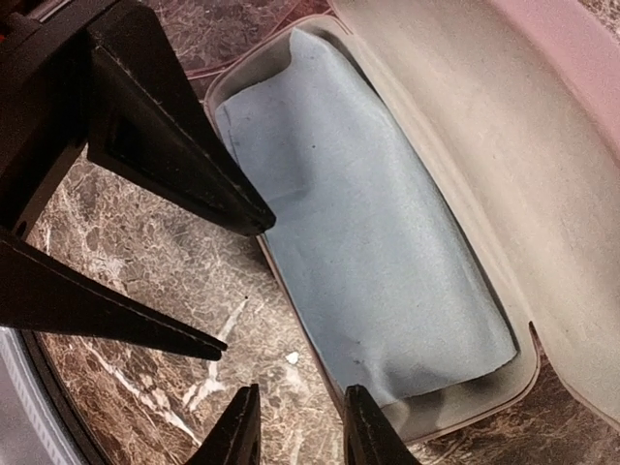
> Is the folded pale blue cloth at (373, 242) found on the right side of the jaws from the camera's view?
yep
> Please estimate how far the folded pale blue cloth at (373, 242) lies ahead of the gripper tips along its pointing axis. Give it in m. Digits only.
0.04
